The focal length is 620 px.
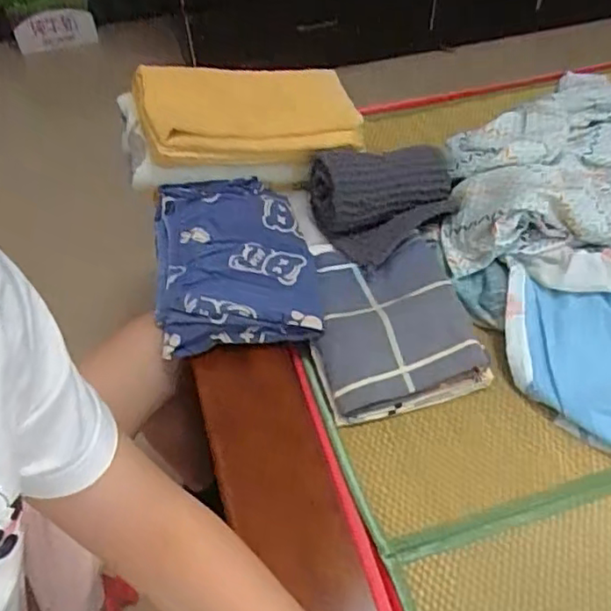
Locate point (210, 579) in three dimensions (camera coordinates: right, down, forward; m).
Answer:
(-0.058, 0.168, 0.379)

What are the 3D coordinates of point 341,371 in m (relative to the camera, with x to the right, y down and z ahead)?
(0.043, 0.079, 0.740)

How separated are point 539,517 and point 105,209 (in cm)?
179.2

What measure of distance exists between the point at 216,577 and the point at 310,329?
1.307 ft

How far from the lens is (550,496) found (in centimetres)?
68.9

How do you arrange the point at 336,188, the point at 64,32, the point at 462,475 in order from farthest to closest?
the point at 64,32
the point at 336,188
the point at 462,475

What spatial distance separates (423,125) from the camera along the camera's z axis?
1.157m

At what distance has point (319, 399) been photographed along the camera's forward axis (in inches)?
28.77

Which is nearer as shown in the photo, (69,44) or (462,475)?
(462,475)

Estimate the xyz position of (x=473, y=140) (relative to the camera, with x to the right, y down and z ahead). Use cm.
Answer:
(25.4, -25.0, 93.6)

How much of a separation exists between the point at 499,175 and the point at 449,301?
20.5 centimetres

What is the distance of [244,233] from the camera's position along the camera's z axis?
0.844m

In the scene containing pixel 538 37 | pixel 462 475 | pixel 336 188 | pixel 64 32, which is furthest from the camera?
pixel 538 37

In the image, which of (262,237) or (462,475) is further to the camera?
(262,237)

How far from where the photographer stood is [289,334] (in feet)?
2.470

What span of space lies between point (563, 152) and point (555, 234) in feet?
0.499

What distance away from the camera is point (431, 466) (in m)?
0.720

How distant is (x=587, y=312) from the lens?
2.598 ft

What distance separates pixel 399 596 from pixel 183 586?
318 mm

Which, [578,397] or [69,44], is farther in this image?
[69,44]

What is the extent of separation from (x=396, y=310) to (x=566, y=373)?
0.221m

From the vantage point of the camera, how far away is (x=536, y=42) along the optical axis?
7.195 feet

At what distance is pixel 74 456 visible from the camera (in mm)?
332
